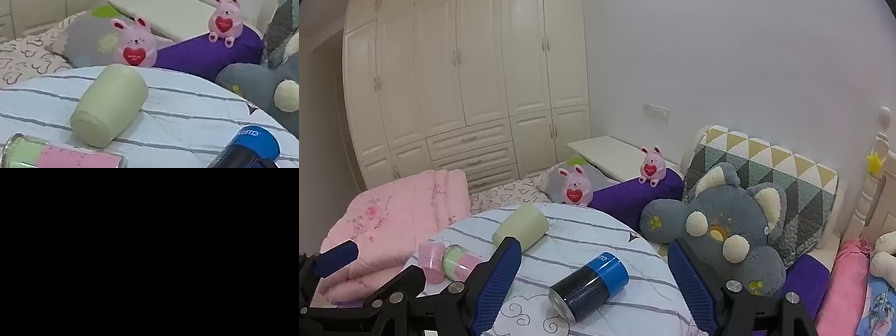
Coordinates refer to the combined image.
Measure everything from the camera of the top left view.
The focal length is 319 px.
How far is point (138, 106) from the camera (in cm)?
44.7
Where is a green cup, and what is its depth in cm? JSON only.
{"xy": [110, 104], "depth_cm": 41.1}
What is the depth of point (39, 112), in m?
0.483
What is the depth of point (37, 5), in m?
2.070
